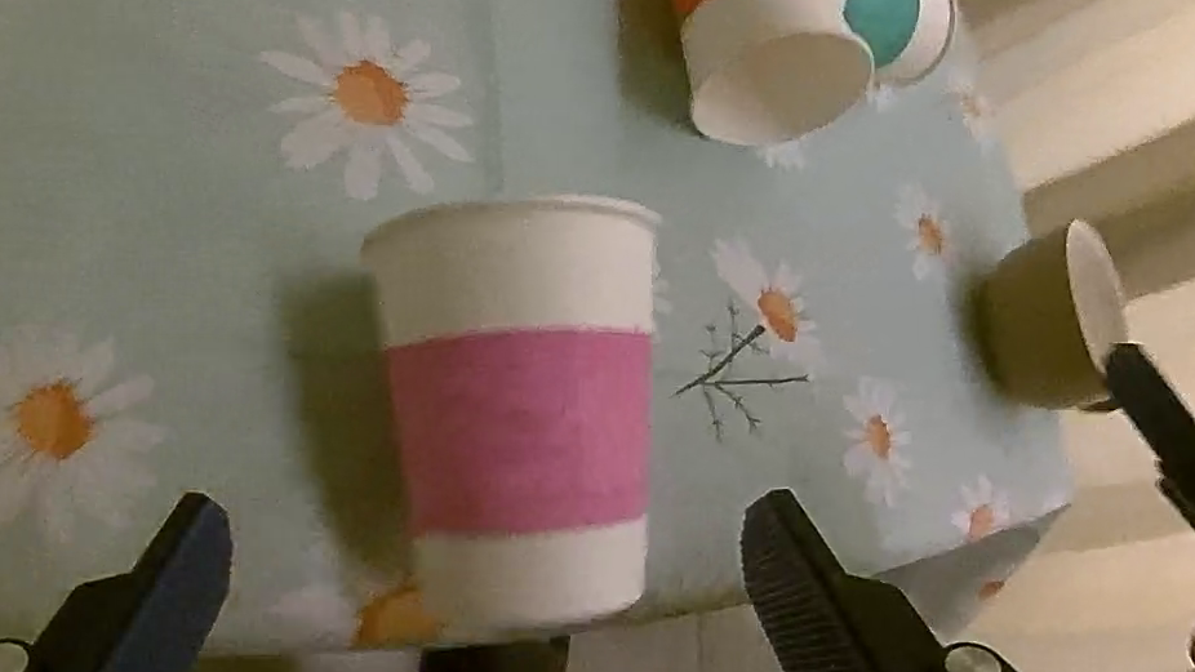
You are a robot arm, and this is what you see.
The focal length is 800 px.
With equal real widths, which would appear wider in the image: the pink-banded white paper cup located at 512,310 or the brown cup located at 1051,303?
the pink-banded white paper cup

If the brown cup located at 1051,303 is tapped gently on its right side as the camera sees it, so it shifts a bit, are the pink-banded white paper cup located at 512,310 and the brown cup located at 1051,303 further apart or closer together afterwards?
closer together

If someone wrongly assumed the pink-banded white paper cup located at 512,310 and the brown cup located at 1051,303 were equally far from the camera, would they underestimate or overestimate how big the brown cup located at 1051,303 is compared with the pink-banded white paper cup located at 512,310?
underestimate

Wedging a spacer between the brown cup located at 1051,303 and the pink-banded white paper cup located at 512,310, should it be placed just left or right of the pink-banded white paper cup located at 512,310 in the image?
right

